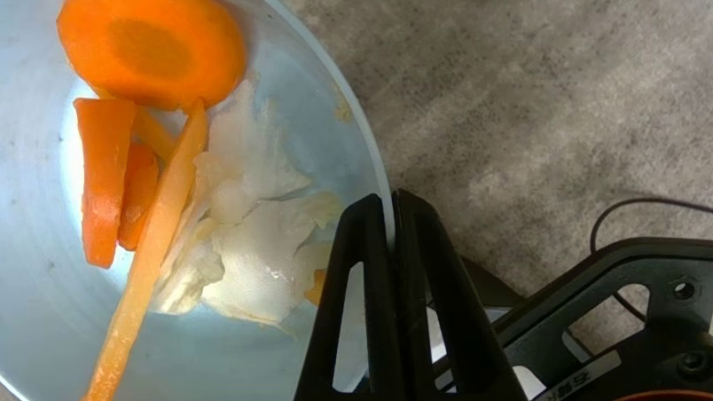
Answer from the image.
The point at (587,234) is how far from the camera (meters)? 0.733 m.
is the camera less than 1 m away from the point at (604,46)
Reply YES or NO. YES.
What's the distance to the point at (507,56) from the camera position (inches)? 26.4 in.
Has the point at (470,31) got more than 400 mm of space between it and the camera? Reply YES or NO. YES.
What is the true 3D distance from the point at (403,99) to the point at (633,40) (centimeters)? 26.4 cm.
